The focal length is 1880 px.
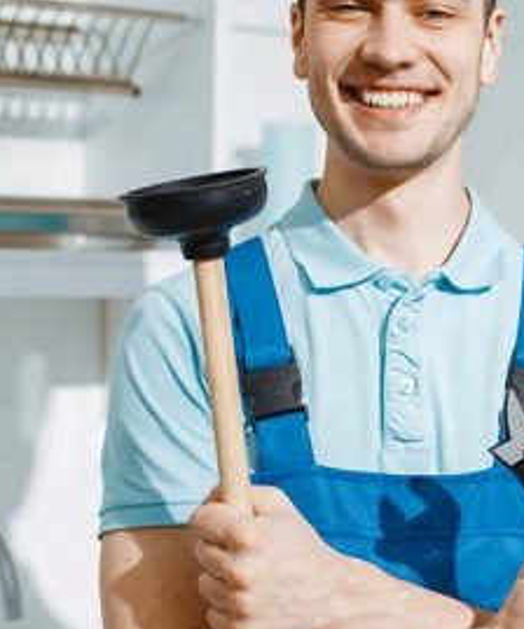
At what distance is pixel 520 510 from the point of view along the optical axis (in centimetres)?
144

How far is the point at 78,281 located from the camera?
228cm

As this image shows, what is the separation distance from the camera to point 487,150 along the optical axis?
278 centimetres

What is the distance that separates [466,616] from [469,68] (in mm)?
423

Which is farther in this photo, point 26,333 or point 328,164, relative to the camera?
point 26,333

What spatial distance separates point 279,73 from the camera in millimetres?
2732

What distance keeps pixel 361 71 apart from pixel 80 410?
132 centimetres

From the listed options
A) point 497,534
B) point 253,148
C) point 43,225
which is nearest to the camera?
point 497,534

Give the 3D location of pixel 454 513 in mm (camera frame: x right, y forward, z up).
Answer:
(147, 1425, -151)

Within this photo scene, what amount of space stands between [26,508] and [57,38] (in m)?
0.64

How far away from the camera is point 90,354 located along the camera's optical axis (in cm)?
268

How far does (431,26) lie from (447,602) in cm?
44

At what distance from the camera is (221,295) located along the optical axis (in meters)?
1.28

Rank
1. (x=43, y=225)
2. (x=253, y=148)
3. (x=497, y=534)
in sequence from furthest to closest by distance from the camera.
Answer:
(x=253, y=148) > (x=43, y=225) > (x=497, y=534)

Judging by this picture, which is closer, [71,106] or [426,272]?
[426,272]

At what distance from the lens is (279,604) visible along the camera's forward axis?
130 centimetres

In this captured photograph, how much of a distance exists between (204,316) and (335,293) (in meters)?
0.23

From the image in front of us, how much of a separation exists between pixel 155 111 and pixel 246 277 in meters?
1.04

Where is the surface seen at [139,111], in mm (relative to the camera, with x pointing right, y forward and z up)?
(-160, 2503, 267)

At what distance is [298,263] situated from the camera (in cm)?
151

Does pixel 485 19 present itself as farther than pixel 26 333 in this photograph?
No

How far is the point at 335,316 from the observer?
4.85 ft

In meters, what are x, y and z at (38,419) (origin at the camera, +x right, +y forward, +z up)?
(-0.31, 2.63, -0.15)
